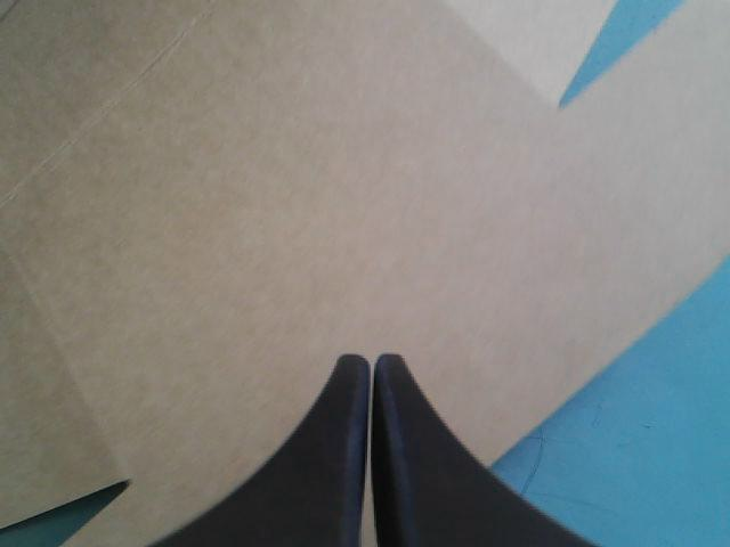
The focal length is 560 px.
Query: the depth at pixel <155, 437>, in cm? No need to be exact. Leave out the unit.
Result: 30
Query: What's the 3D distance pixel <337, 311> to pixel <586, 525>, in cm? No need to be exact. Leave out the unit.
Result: 17
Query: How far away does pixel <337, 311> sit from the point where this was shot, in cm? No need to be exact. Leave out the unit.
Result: 32
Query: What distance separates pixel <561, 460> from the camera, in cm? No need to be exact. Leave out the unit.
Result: 30
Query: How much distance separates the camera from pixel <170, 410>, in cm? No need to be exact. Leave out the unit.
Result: 31
